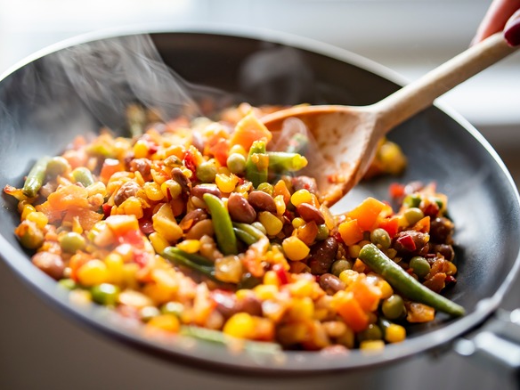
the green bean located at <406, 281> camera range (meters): 0.397
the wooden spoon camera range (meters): 0.449
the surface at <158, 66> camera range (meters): 0.489
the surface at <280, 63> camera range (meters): 0.504
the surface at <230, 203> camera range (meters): 0.403
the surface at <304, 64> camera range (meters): 0.506
